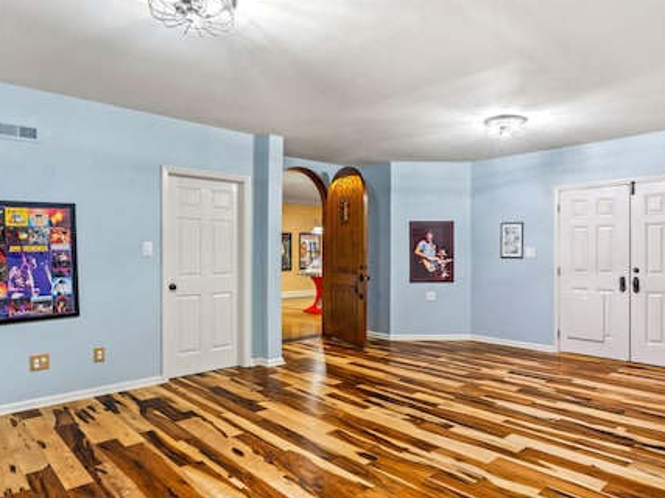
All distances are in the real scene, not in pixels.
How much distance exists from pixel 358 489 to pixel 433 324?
14.3 ft

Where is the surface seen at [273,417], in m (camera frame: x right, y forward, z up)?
(-0.45, 3.66, -1.34)

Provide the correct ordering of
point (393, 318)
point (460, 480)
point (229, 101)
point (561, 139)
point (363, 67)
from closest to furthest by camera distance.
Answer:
point (460, 480), point (363, 67), point (229, 101), point (561, 139), point (393, 318)

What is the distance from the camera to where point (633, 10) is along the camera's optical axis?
242cm

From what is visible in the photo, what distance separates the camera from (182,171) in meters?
4.96

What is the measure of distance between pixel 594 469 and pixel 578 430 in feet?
2.04

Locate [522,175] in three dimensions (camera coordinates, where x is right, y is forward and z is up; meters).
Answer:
(2.58, 6.04, 1.00)

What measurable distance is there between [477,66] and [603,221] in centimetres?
315

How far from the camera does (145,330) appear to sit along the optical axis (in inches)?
186

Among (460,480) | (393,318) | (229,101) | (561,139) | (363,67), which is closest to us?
(460,480)

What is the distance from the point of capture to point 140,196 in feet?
15.5

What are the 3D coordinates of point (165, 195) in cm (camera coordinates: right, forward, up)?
(-162, 485, 52)

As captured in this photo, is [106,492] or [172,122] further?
[172,122]

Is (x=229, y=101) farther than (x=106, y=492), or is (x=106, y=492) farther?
(x=229, y=101)

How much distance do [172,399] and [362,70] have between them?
3211 mm

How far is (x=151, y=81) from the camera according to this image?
386 cm

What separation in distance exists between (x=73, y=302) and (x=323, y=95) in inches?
111

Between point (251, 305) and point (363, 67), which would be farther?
point (251, 305)

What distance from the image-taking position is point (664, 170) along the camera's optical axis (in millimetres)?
4724

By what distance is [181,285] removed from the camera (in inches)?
197

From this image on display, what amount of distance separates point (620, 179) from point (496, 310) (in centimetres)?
231

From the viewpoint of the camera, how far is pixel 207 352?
5188mm

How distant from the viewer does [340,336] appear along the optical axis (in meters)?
6.69
